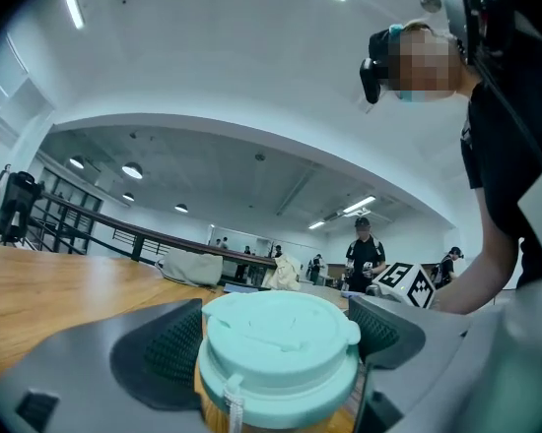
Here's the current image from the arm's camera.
For this image, determine the depth of the spot at pixel 186,229. Answer: approximately 5.04 meters
Can you tell how far the spot at pixel 342,139 is from the camera? Answer: approximately 1.56 meters
Could you check if the spot at pixel 335,100 is closer to the camera than 1 meter? True or false? Answer: false
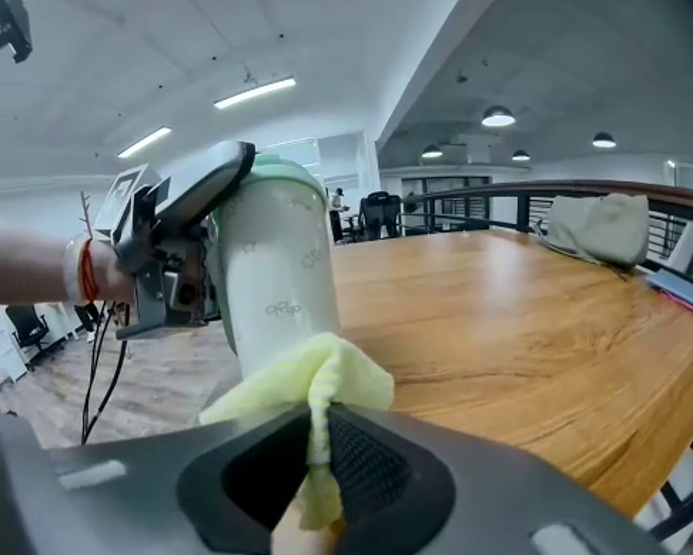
For this image, determine the depth of the cloth @ 307,375. Answer: approximately 0.11 meters
Can you tell how far the spot at pixel 315,114 is from the camera? Answer: approximately 3.35 meters
Could you check if the spot at pixel 200,211 is closer to the camera than 0.3 meters? True or false? Answer: true
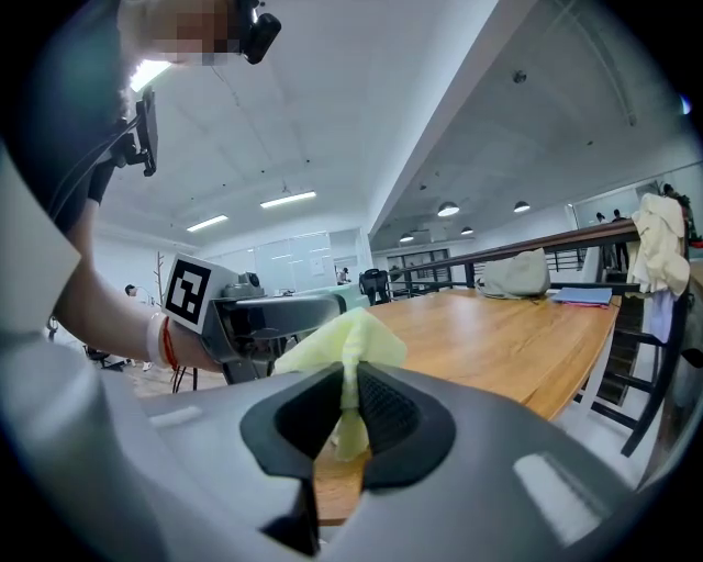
For this image, determine the depth of the cloth @ 342,346. Answer: approximately 0.11 meters
Can you tell how far the spot at pixel 219,229 is from the camera? Answer: approximately 4.02 meters
Could you check if the spot at pixel 415,192 is closer to the camera than 7 meters? True or false? Answer: true
